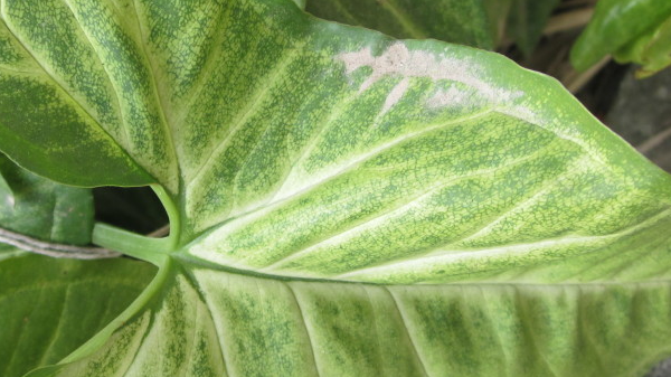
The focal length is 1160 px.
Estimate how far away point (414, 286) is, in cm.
15.7
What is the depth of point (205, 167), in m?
0.15
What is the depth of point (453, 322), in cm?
15.8
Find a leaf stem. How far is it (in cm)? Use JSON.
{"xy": [133, 243], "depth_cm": 16.3}
